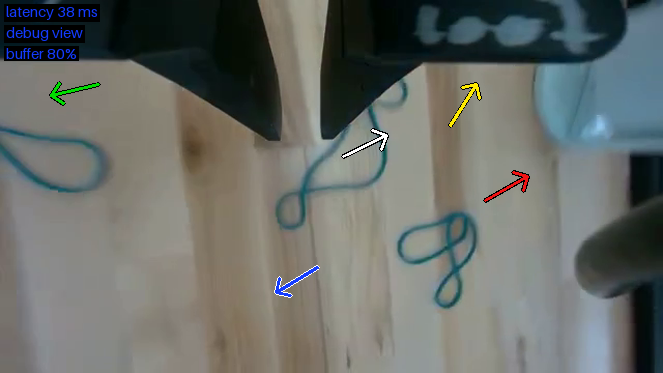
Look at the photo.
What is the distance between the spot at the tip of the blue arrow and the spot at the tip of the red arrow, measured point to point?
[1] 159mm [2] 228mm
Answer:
[2] 228mm
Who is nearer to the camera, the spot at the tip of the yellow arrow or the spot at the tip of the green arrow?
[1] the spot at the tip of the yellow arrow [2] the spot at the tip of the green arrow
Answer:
[2] the spot at the tip of the green arrow
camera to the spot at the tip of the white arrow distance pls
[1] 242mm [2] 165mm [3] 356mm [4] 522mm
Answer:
[1] 242mm
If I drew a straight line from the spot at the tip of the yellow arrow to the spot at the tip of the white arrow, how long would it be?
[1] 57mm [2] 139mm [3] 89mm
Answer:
[3] 89mm
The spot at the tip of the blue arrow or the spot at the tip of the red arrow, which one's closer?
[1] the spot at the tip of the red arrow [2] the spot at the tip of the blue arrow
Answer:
[2] the spot at the tip of the blue arrow
